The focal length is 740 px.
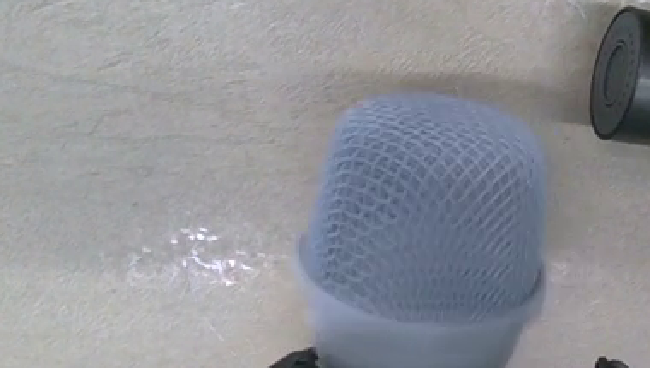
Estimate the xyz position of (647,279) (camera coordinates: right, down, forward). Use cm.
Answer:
(8.3, 2.5, 17.8)

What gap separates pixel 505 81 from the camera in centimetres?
17.0

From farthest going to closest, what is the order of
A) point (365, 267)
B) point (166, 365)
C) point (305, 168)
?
point (166, 365) → point (305, 168) → point (365, 267)

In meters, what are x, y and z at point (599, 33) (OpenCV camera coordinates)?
(0.063, -0.035, 0.164)

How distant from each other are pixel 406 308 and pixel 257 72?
69 mm

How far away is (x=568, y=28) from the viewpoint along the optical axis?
0.540ft

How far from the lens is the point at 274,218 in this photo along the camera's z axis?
0.187 meters

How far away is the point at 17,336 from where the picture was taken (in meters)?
0.205

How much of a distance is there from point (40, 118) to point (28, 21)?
21mm

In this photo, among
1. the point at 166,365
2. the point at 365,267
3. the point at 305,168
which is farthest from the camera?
the point at 166,365

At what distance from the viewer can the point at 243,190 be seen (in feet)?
0.612

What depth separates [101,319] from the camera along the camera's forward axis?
0.659ft

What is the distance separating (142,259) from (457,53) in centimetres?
9.2

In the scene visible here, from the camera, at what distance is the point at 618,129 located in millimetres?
144

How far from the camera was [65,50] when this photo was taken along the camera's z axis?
183 millimetres

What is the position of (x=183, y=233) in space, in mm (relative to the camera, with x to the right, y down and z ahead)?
(-33, 13, 192)

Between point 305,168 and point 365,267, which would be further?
point 305,168

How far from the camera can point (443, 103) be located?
0.487ft

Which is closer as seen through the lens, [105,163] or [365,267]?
[365,267]

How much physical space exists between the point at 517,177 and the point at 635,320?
72mm

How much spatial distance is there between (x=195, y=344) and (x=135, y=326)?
0.050 feet

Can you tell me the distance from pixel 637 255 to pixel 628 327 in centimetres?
2.1
